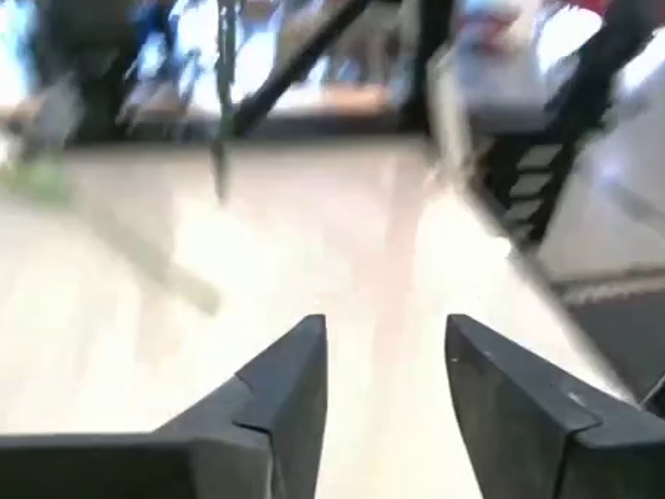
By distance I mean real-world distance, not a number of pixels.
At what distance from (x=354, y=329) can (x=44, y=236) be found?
274 millimetres

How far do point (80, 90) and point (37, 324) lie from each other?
0.279 m

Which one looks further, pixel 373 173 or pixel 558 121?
pixel 558 121

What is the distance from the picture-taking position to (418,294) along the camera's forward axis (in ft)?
1.219

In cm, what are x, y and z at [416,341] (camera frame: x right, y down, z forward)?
(5.9, 6.5, 33.3)

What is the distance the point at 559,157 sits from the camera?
662 mm

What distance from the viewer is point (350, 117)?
0.613 m

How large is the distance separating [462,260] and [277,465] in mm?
369

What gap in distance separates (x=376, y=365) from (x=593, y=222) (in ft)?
6.719

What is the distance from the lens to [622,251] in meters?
1.858

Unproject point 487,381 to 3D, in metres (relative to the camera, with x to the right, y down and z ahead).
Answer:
(0.027, 0.023, 0.081)

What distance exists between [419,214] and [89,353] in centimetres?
30.6

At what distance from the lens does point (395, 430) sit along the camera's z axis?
0.906 ft

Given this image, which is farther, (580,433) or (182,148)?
(182,148)

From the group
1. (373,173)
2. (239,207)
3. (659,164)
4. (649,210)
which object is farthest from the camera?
(659,164)

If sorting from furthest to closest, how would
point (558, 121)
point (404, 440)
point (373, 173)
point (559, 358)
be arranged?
point (558, 121) > point (373, 173) > point (559, 358) > point (404, 440)

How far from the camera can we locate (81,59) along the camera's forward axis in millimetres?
468

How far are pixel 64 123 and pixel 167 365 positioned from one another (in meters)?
0.365

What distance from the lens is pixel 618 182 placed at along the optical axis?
7.660ft

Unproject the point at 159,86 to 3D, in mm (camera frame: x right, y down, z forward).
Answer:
(-216, -204, 604)

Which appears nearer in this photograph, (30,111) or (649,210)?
(30,111)

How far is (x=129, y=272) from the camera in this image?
375 mm

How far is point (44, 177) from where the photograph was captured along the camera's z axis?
1.569ft
